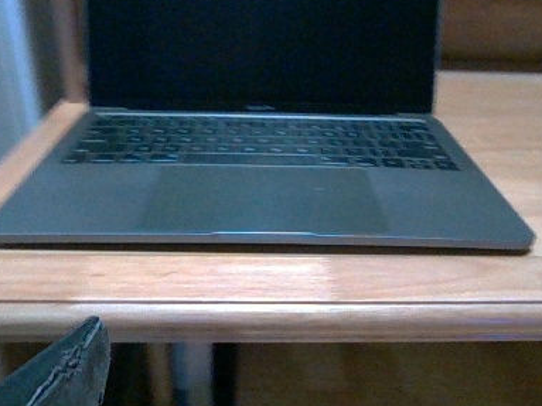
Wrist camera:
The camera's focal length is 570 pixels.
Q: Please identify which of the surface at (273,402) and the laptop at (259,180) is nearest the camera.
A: the surface at (273,402)
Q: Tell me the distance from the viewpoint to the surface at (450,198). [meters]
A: 0.354 m
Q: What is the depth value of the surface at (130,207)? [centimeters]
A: 33.3 cm
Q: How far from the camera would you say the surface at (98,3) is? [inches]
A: 18.9 in
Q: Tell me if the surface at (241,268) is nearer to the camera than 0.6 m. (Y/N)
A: Y
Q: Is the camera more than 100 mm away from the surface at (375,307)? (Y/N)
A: Y
